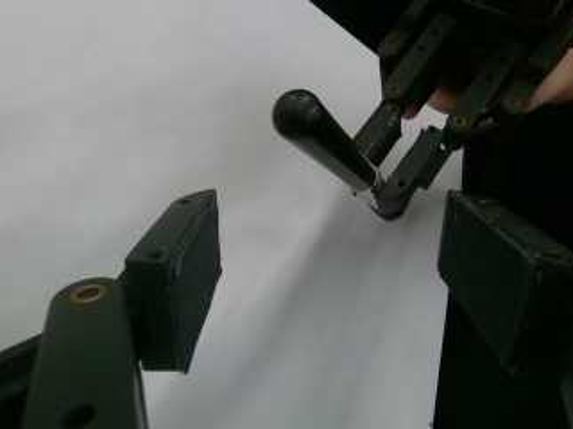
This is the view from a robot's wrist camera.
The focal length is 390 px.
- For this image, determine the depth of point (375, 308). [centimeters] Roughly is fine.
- 26 cm
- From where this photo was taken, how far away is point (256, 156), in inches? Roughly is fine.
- 11 in
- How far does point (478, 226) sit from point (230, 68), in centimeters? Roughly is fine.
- 28 cm
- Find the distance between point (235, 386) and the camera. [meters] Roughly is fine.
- 0.18 m
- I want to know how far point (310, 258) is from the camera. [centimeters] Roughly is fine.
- 25 cm
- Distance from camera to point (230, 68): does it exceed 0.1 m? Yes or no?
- yes
